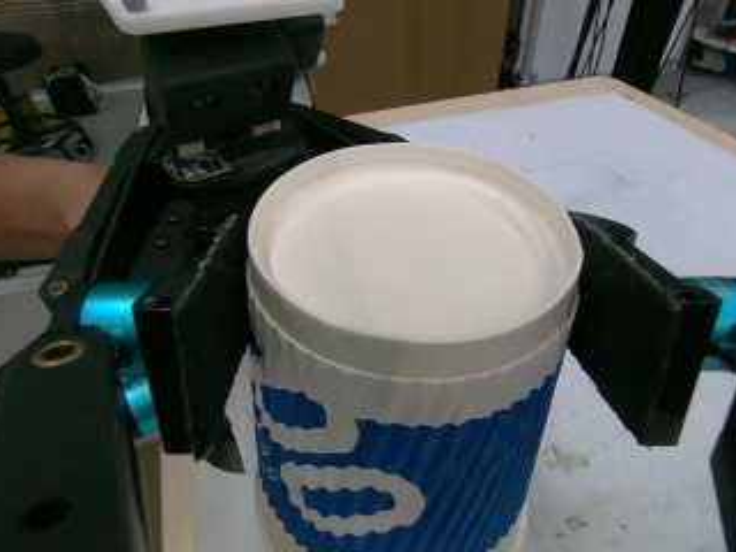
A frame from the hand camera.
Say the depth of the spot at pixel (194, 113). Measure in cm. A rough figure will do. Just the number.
15
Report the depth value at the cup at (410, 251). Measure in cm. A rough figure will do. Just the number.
8
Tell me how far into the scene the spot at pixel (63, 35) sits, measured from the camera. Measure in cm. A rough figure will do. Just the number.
217
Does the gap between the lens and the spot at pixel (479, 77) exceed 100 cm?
yes
